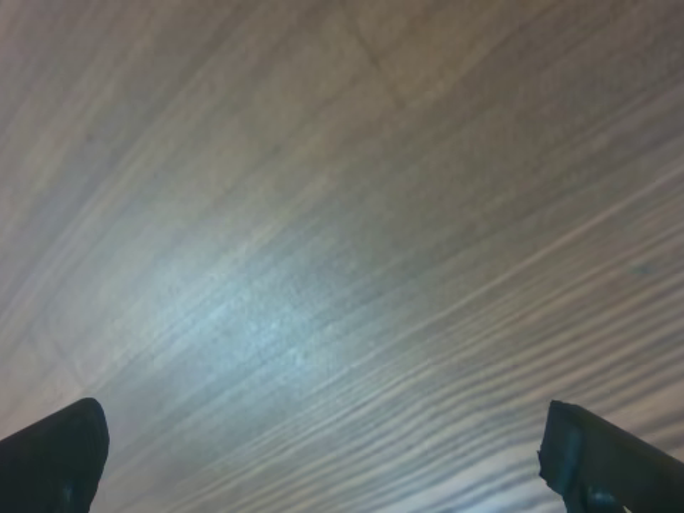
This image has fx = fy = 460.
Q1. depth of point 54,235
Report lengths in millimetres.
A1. About 475mm from the camera.

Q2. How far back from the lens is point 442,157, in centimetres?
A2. Approximately 31.0cm.

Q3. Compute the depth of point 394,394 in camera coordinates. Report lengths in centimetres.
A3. Close to 34.4cm.

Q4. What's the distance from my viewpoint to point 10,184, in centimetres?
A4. Point 10,184 sits about 49.4cm away.

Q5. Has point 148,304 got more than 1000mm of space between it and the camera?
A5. No

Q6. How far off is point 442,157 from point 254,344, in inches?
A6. Best guess: 8.4in.

